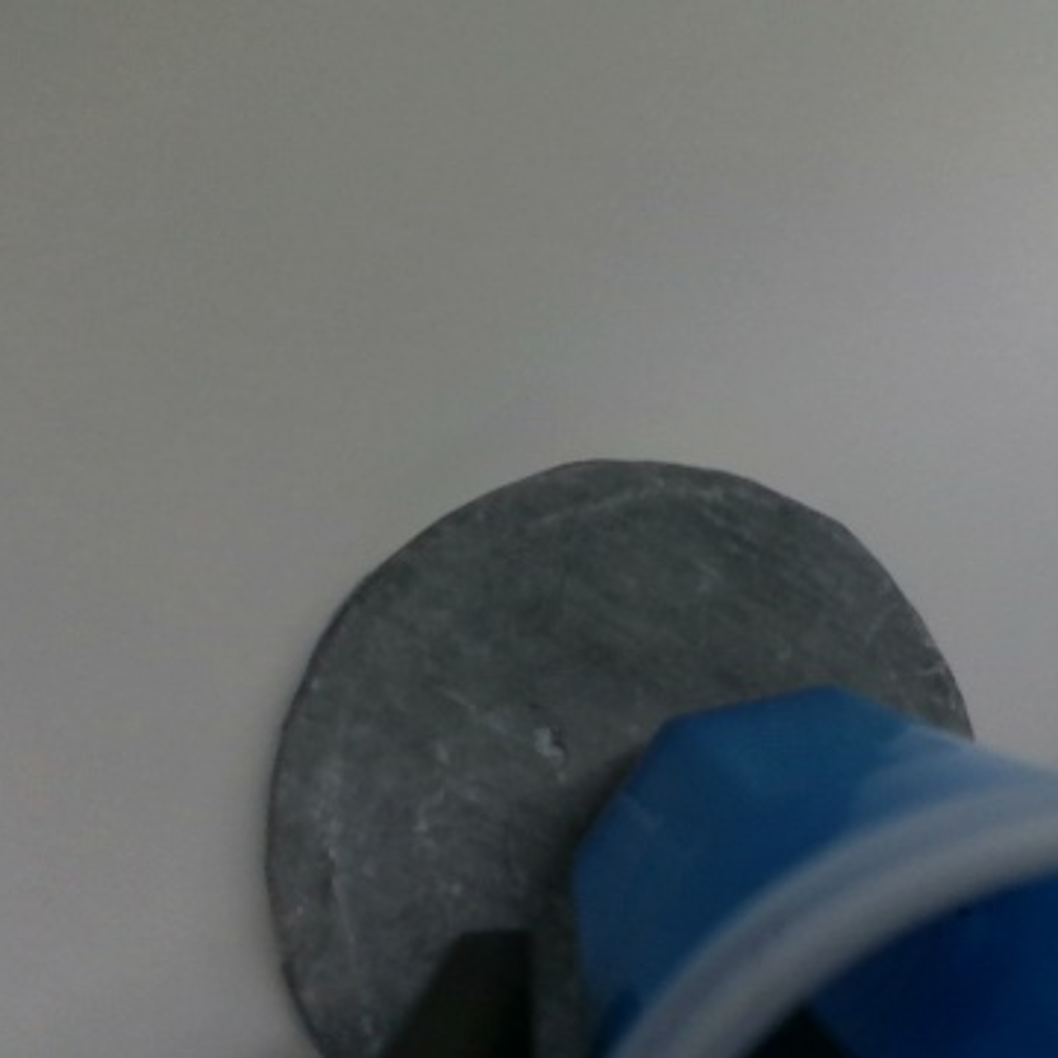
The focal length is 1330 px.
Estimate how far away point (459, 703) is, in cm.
17.3
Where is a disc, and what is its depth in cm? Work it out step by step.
Position in the image: (527, 677)
Opposite edges: (283, 974), (834, 520)
Apparent span = √((834 − 283)² + (974 − 520)²) = 714 px
Actual span ≈ 9.2 cm
Distance from the camera = focal length × actual span ÷ apparent span = 1330 × 9.2 ÷ 714 = 17.1 cm
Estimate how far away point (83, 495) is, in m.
0.158
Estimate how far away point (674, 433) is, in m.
0.177
